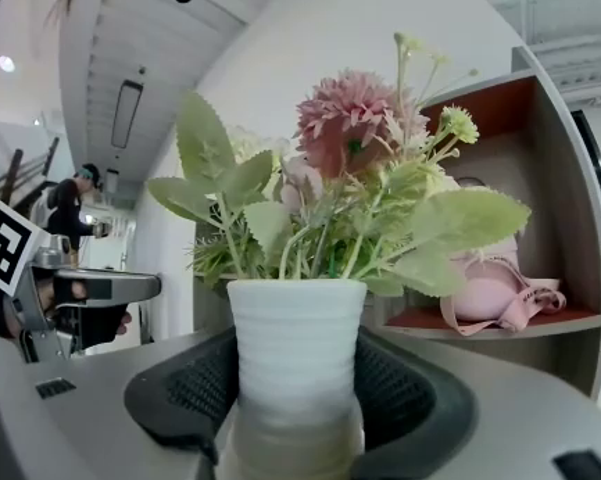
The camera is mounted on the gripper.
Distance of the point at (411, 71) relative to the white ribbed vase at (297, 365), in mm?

669

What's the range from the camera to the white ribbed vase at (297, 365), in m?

0.083

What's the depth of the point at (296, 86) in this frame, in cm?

73.0

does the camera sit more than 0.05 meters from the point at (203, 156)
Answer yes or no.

yes

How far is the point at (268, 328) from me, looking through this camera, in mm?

83

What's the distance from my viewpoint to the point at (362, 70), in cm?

52.0

